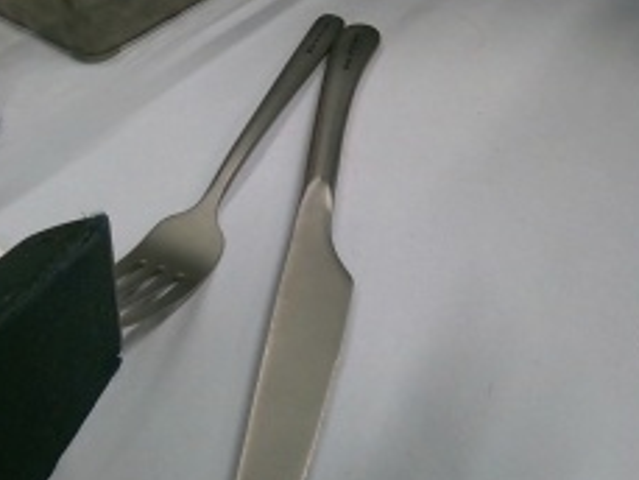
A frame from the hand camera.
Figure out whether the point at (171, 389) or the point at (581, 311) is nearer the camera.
The point at (171, 389).
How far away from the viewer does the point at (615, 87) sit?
10.4 inches.
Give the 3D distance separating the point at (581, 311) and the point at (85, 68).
7.8 inches.
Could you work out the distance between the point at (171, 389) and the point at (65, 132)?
4.2 inches.
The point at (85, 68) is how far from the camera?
9.2 inches.
